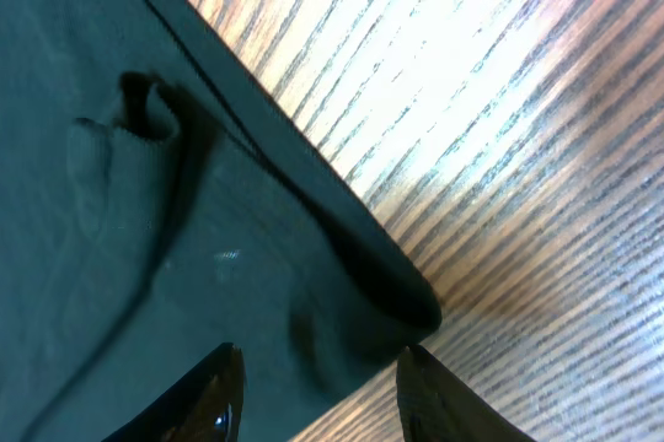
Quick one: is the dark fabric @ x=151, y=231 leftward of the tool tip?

yes

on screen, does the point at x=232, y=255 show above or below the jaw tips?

above

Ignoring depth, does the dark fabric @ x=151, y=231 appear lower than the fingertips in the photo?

no

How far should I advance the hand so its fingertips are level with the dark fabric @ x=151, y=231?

about 56 mm

